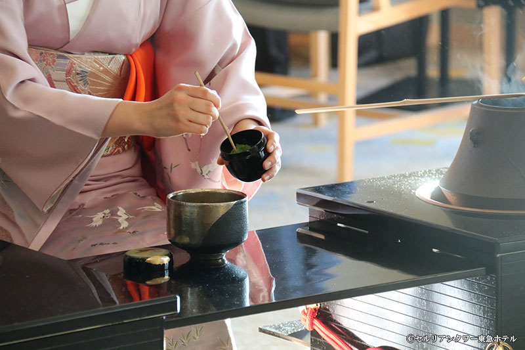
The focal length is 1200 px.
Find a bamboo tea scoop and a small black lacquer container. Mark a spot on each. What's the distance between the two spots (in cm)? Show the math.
Bamboo tea scoop: at (219, 117), depth ≈ 180.1 cm
Small black lacquer container: at (247, 157), depth ≈ 181.0 cm
Gap across the image ≈ 7.4 cm
Depth gap = 181.0 − 180.1 = 0.9 cm
Distance = √(gap across the image² + depth gap²) = √(7.4² + 0.9²) = 7.5 cm
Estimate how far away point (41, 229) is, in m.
1.96
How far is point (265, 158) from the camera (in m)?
1.85
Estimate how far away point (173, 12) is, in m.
2.15
